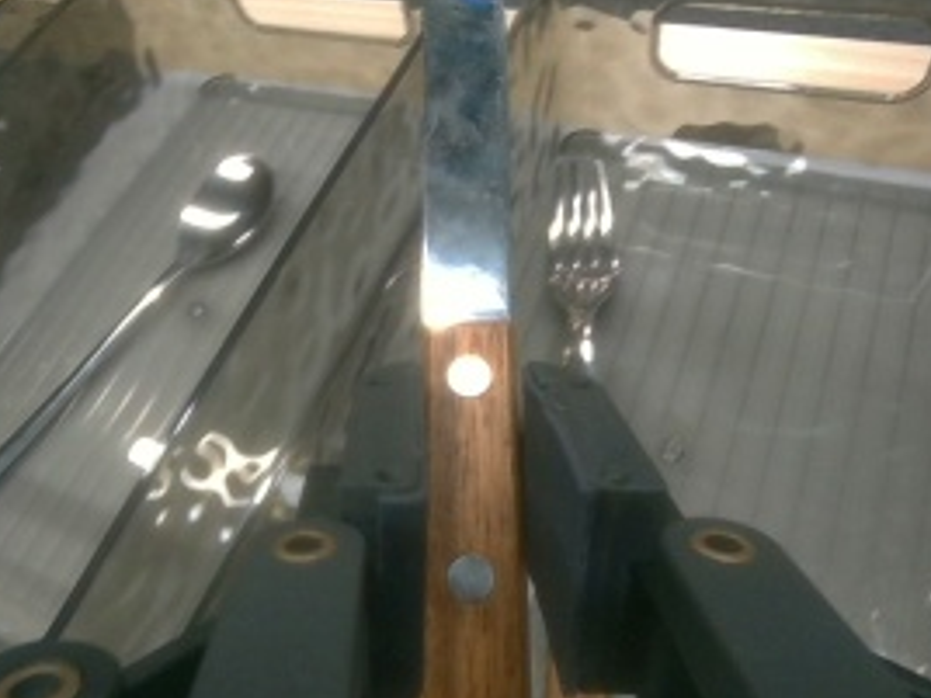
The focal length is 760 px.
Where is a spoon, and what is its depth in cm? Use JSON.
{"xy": [224, 210], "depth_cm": 29.4}
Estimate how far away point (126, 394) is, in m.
0.281
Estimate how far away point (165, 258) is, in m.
0.314
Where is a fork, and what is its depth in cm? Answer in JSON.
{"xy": [581, 241], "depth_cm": 27.5}
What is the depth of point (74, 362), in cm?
29.4
